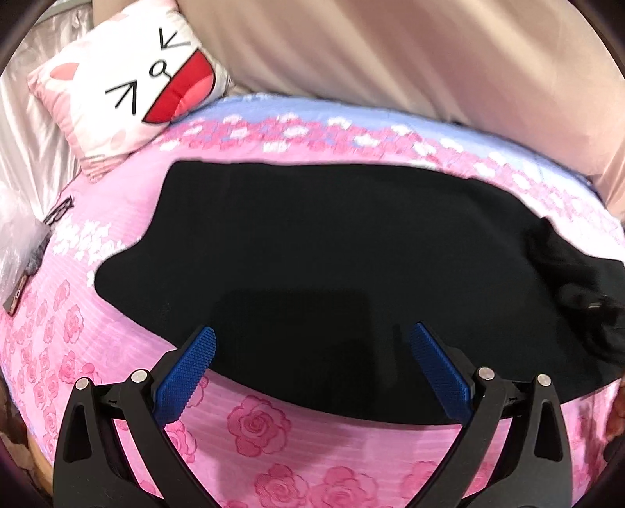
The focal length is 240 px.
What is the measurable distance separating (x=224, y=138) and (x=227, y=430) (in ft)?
1.210

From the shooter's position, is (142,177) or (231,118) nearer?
(142,177)

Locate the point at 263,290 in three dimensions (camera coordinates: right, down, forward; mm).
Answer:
(-29, 22, 145)

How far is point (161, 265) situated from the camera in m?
0.160

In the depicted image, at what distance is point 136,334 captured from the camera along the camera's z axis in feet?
0.457

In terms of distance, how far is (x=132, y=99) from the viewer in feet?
0.869

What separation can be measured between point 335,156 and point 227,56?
0.375 meters

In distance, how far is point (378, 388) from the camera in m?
0.110

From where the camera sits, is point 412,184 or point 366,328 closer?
point 366,328

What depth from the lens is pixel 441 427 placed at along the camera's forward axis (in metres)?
0.099

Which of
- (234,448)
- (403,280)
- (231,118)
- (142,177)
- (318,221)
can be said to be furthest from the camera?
(231,118)

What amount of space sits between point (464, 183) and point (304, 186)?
6.61 inches

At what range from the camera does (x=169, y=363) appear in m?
0.074

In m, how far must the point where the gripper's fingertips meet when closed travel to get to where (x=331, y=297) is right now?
0.019

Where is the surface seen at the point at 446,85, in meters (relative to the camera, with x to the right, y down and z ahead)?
(0.220, -0.272, 0.265)

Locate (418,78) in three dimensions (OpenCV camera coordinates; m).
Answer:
(0.177, -0.286, 0.281)

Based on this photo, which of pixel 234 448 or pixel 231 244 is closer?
pixel 234 448

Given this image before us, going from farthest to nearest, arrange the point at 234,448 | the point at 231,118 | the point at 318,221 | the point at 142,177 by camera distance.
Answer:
the point at 231,118, the point at 142,177, the point at 318,221, the point at 234,448

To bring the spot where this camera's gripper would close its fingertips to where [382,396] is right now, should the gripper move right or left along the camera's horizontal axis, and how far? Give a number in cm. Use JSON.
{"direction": "right", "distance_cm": 3.9}

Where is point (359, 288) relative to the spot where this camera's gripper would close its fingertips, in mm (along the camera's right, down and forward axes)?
(31, -13, 15)

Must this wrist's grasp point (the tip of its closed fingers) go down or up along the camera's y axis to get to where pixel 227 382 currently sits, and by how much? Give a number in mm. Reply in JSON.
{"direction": "down", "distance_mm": 43}

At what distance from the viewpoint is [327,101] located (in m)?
0.404

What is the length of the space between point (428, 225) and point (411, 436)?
0.156m

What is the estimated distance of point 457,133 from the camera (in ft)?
1.055

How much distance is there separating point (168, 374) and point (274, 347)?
6.6 cm

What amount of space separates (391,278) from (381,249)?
0.96 inches

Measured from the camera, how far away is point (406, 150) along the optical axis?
0.928ft
